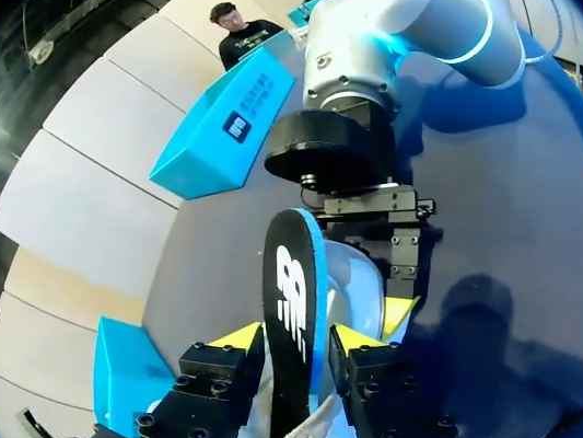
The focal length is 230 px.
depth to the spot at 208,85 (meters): 1.920
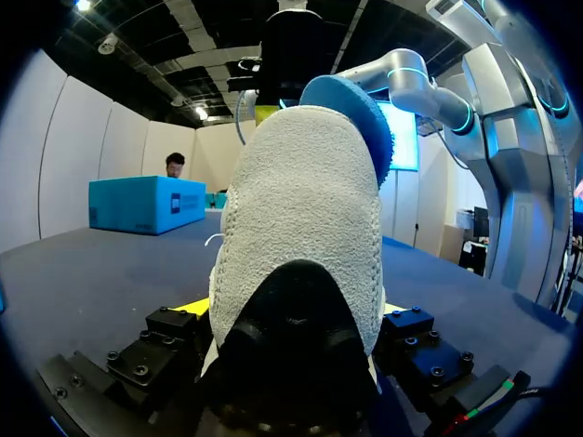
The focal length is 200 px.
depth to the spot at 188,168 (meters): 2.535
